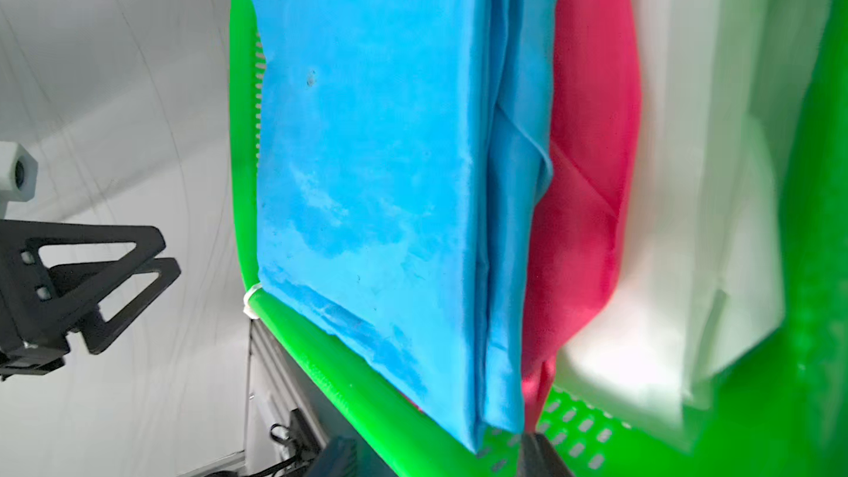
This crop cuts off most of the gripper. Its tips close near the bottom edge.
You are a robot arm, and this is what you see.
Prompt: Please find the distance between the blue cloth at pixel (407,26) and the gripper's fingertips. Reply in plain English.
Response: The Euclidean distance from the gripper fingertips to the blue cloth at pixel (407,26) is 12.8 cm.

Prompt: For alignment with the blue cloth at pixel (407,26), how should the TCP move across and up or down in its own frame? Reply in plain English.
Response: The in-plane displacement from the gripper axis to the blue cloth at pixel (407,26) amounts to 0.9 cm to the left and 8.9 cm up.

